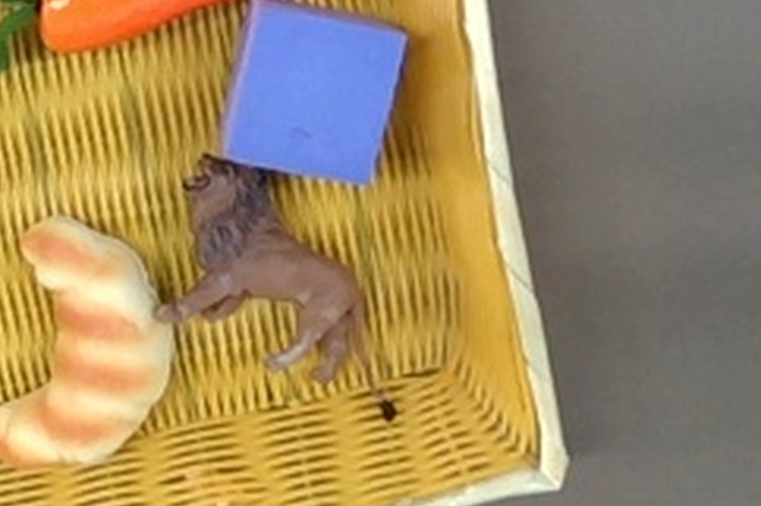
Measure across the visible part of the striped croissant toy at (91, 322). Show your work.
Actual size ≈ 10.2 cm
Opposite edges: (60, 462), (111, 235)
Size in the image = sqrt((111 - 60)^2 + (462 - 235)^2) = 233 px
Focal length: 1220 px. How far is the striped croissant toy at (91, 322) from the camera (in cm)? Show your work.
Depth = focal length * actual size / size in the image = 1220 * 10.2 / 233 = 53.4 cm
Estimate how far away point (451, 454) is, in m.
0.514
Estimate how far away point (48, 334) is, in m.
0.556
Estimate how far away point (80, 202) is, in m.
0.544
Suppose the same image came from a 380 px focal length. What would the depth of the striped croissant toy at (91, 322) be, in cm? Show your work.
Depth = focal length * actual size / size in the image = 380 * 10.2 / 233 = 16.6 cm
